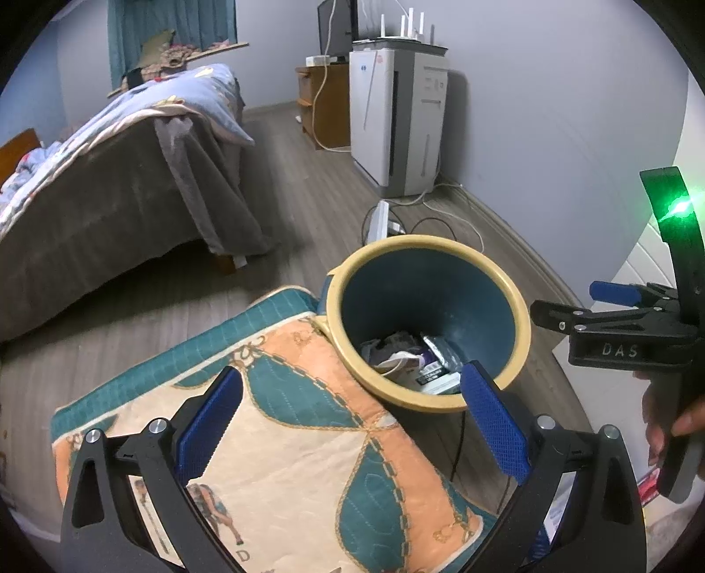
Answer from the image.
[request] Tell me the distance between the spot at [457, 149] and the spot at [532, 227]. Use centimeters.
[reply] Roughly 42 cm in a straight line.
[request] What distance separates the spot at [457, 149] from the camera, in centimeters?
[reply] 85 cm or so.
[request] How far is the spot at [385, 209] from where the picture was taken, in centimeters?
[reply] Looks like 80 cm.
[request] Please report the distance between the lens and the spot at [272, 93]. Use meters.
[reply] It's about 2.22 m away.
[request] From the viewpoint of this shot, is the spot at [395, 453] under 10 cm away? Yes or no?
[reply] no
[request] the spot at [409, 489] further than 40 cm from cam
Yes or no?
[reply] no
